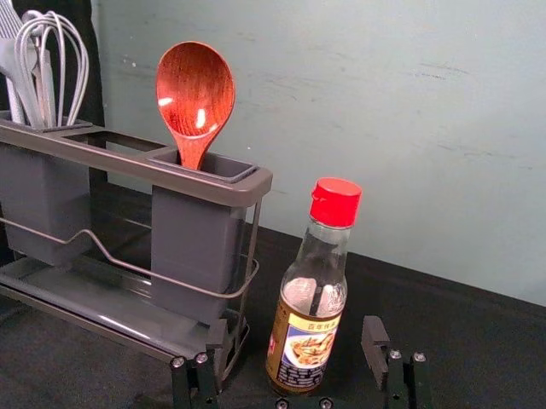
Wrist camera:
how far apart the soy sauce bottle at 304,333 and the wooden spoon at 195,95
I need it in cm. 18.7 cm
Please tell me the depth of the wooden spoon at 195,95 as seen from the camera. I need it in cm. 24.9 cm
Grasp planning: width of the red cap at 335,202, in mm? 29 mm
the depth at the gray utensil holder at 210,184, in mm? 202 mm
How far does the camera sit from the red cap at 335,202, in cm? 19.7 cm
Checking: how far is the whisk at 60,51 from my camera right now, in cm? 24.8 cm
